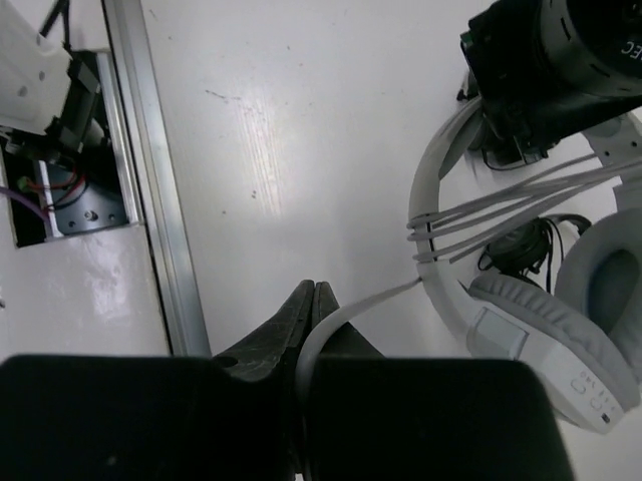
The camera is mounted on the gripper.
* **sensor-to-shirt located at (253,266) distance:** Shirt not visible
* **white table pixel:** (301,130)
* **the headphones located at (522,331) depth value:** 22.1 cm
* **distance the spot at (51,285) to the spot at (11,140):** 17.0 cm
* **depth reading for the spot at (584,301):** 26.4 cm
* **spatial distance the aluminium rail located at (150,200) to the spot at (112,67):** 16.1 cm
